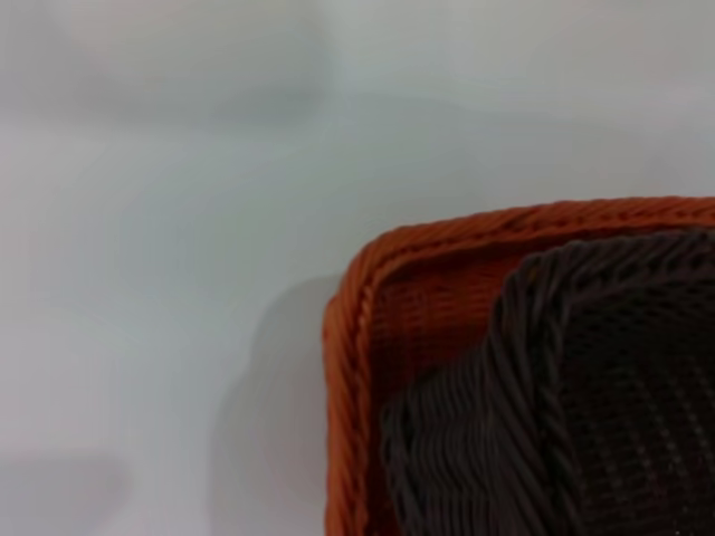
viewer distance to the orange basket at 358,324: 0.262 meters
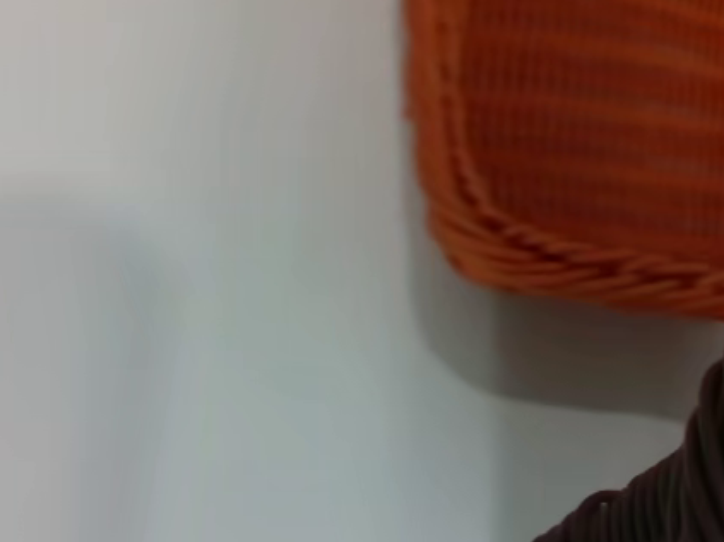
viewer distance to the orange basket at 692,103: 0.391 meters
